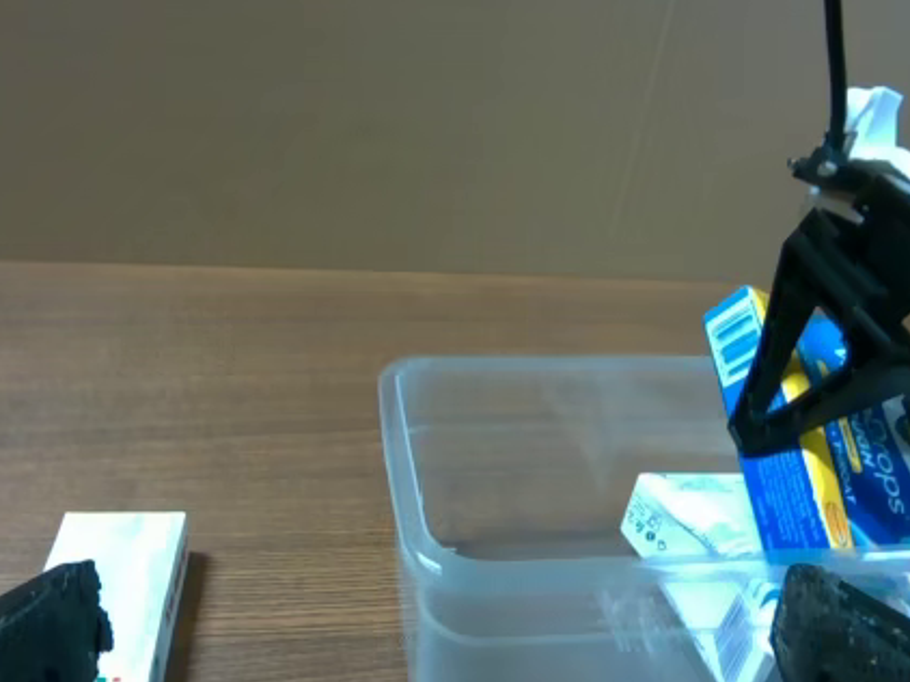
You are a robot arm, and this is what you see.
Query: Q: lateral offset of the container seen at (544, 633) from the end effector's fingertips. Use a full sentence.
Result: The left/right gap between the gripper fingers and the container seen at (544, 633) measures 3.0cm right.
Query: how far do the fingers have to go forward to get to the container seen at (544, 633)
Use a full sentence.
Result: Looking down the gripper's axis, the fingertips are behind the container seen at (544, 633) by 7.7cm.
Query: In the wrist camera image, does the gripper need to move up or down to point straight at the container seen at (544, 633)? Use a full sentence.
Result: As shown by the wrist cam, the gripper reaches the container seen at (544, 633) in aim by moving down.
